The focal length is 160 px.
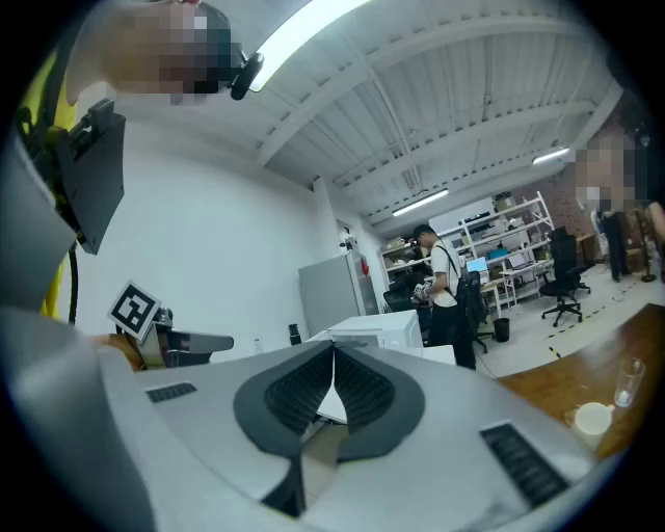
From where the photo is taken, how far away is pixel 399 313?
0.83m

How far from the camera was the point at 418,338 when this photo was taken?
72.9 centimetres

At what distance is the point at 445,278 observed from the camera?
3.840 ft

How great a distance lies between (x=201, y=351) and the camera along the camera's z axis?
0.595 feet

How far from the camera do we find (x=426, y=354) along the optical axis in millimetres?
719
